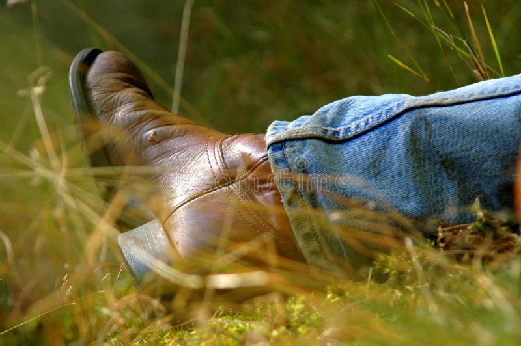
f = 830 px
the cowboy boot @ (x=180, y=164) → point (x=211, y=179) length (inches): 3
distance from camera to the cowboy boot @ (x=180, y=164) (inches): 35
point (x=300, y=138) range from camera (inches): 30
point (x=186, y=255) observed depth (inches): 31
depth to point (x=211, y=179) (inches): 32
